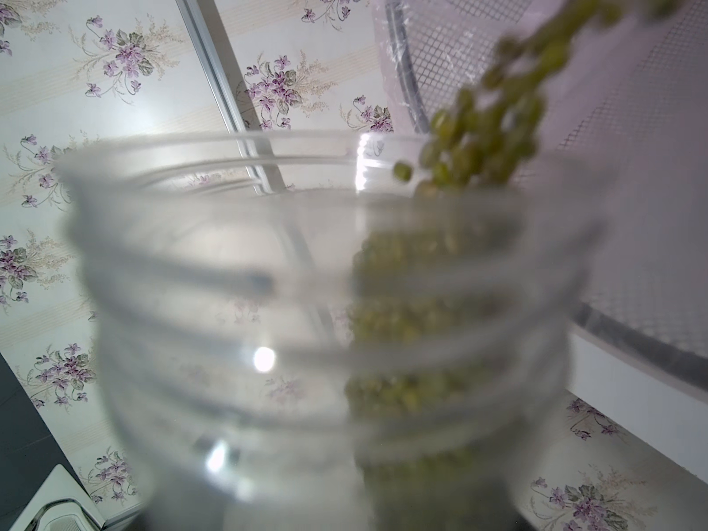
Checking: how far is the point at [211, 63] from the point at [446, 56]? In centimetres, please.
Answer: 46.5 cm
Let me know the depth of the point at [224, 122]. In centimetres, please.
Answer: 52.6 cm
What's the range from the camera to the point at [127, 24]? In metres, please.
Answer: 0.458 m
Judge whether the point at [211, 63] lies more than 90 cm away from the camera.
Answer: no
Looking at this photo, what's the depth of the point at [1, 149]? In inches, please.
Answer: 17.7 in
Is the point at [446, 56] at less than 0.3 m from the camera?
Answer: yes
